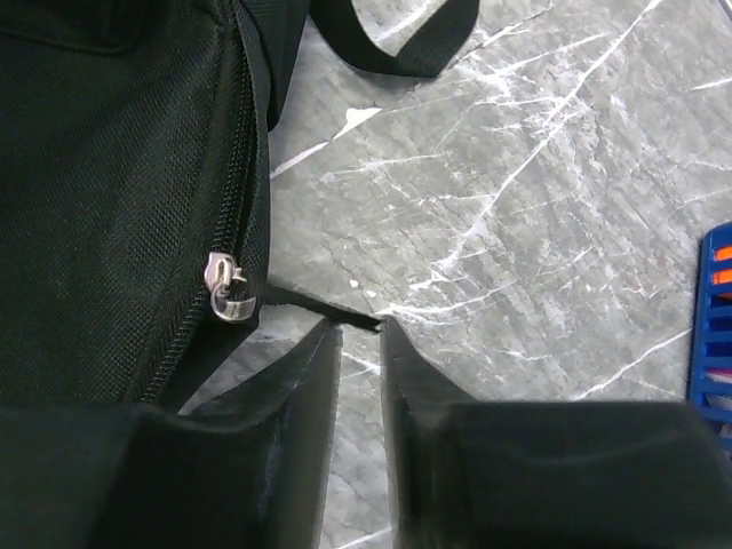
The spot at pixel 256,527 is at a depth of 2.7 in.
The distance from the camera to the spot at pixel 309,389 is 4.0 in.
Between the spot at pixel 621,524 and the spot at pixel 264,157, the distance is 4.8 in.
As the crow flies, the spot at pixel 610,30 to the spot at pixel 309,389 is 12.7 in.
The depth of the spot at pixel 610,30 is 11.8 in.
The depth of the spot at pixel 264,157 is 5.0 in.
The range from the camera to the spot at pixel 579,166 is 11.0 in.
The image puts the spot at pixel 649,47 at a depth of 12.1 in.
